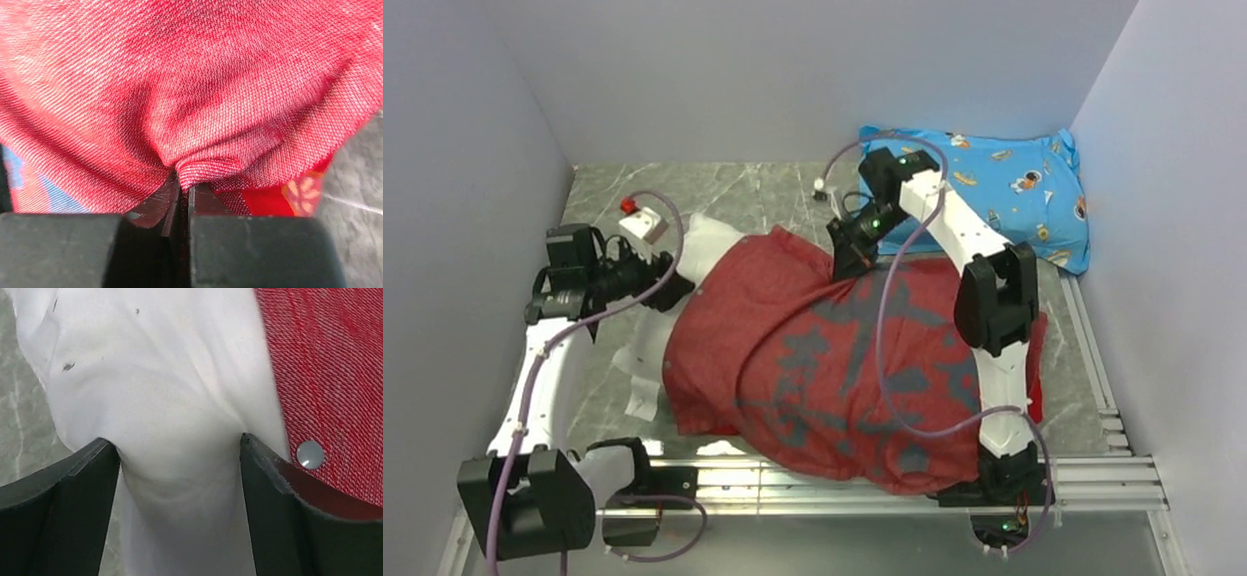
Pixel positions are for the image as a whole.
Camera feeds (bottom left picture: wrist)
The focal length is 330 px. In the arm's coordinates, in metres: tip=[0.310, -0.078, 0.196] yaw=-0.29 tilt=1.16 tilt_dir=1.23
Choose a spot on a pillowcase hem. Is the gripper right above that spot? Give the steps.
Pillowcase hem: at (178, 355)
Going straight down, the gripper lands at: (180, 439)
Gap right in the image ≈ -0.002 m
Gap up in the image ≈ 0.036 m
Image right, in the arm's axes = (cos(yaw), sin(yaw)) = (cos(-0.29), sin(-0.29)) = (0.958, -0.286)
Image up, in the arm's axes = (-sin(yaw), cos(yaw)) = (0.286, 0.958)
Move = gap right × image right + gap up × image up = -0.002 × (0.958, -0.286) + 0.036 × (0.286, 0.958) = (0.008, 0.035) m
Target = tip + move = (0.310, -0.078) + (0.008, 0.035) = (0.318, -0.043) m
Distance to move = √(0.008² + 0.035²) = 0.036 m
Lined up (within 0.02 m)? 0.036 ≥ 0.02, so no
